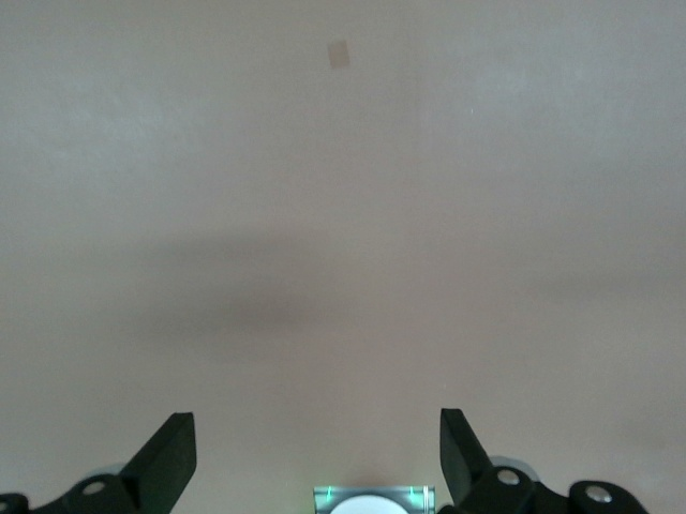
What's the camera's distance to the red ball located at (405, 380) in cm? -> not found
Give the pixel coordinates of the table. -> (316, 450)
